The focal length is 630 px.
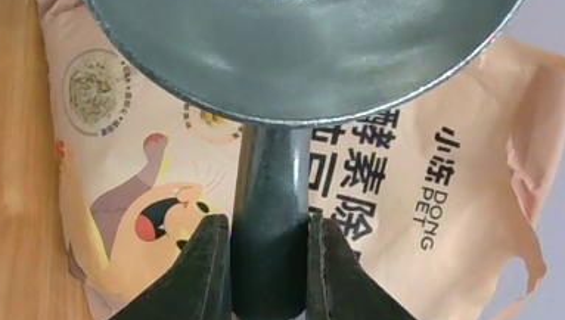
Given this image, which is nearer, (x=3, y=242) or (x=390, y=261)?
(x=390, y=261)

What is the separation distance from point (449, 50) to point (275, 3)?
3.6 cm

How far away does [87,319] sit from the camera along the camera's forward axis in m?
0.48

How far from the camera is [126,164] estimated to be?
1.189 ft

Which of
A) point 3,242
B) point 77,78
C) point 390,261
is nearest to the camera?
point 390,261

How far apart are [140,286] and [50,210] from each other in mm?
110

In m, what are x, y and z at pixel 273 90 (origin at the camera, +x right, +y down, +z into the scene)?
(-0.002, -0.013, 0.118)

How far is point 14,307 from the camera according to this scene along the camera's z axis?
0.44 m

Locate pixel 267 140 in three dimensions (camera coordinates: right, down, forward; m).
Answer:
(-0.003, -0.004, 0.125)

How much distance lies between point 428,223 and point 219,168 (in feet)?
0.39

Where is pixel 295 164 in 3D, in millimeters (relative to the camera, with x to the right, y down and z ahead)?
(3, 1, 128)

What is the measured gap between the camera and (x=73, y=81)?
37.1 cm

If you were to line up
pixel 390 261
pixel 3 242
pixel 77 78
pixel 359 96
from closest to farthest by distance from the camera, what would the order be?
pixel 359 96, pixel 390 261, pixel 77 78, pixel 3 242

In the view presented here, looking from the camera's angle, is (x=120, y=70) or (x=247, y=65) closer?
(x=247, y=65)

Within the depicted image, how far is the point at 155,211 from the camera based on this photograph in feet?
1.21

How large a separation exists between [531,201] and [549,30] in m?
0.36

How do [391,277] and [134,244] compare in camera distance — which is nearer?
[391,277]

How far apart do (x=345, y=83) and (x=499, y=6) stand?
3.0cm

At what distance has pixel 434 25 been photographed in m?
0.12

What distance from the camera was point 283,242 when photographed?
0.13 metres

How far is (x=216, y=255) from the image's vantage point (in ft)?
0.37

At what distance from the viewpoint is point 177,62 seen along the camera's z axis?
111 mm

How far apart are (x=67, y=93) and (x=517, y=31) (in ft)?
1.46
